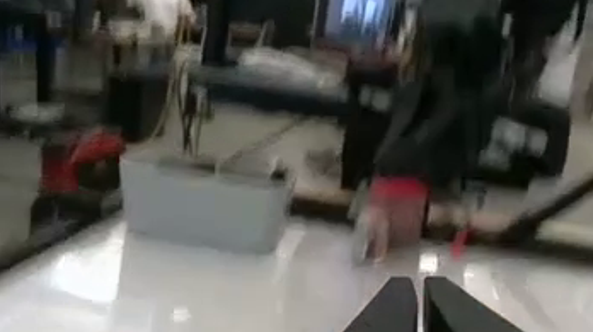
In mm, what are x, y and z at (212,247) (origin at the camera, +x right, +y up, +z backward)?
(-91, -91, -622)

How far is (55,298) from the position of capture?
0.48 meters

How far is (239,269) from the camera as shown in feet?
1.88

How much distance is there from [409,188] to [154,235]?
30.2cm

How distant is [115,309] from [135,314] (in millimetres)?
18

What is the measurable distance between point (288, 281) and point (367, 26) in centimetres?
78.0

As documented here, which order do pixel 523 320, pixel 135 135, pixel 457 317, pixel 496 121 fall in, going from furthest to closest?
pixel 135 135 → pixel 523 320 → pixel 496 121 → pixel 457 317

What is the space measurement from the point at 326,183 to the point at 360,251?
0.25 metres

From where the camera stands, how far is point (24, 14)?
13.001 feet

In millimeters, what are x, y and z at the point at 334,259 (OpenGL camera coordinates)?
(45, -107, -627)

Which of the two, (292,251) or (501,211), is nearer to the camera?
(292,251)

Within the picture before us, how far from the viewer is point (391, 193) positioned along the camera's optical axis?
2.164 ft

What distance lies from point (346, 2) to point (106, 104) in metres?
2.82

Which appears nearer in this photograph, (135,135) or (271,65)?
(271,65)

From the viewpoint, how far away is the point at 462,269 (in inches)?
25.22

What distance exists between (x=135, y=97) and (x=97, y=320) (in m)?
3.22

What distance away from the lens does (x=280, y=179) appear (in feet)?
2.15

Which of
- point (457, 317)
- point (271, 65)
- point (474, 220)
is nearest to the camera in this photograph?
point (457, 317)

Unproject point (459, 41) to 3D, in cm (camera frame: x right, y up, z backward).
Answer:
(11.6, 8.8, -38.7)

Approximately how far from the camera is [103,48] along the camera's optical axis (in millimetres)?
3956

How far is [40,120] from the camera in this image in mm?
3902

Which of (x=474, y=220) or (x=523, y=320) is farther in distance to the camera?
(x=474, y=220)

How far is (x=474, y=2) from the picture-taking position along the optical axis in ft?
1.24
